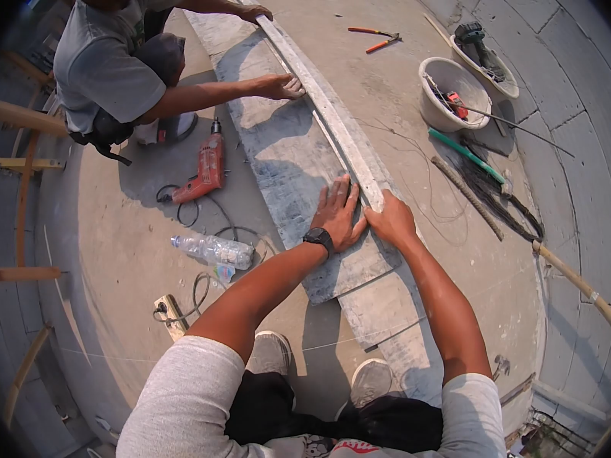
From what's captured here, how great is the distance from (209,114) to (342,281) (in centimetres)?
64.6

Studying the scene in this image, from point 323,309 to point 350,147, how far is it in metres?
0.401

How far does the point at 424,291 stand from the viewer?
14.19 inches

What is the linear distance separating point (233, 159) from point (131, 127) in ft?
1.201

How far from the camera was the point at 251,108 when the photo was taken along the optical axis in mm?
591

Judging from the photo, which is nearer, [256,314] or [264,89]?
[256,314]

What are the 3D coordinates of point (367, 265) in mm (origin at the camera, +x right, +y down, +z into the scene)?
(145, 84, 533)

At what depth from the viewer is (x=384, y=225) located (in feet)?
1.412

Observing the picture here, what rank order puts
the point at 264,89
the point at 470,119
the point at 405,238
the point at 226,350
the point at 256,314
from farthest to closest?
the point at 470,119 → the point at 264,89 → the point at 405,238 → the point at 256,314 → the point at 226,350

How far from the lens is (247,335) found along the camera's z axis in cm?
27.2

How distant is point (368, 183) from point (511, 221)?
1.845 feet

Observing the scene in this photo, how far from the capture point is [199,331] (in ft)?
0.793

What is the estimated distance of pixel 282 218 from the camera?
0.557 meters

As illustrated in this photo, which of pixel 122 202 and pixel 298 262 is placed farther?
pixel 122 202

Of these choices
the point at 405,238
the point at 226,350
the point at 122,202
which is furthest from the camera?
the point at 122,202

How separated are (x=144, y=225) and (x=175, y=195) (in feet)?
0.602

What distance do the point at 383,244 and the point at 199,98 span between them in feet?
1.789

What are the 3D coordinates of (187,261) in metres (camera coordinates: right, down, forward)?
(-0.342, 0.093, 0.619)

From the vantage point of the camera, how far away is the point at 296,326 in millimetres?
584

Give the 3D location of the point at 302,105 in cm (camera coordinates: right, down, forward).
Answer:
(-0.8, -33.8, 58.2)

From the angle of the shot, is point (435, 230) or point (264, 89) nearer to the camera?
point (264, 89)

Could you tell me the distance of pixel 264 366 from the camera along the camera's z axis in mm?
526

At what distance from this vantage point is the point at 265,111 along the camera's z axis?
58.7cm
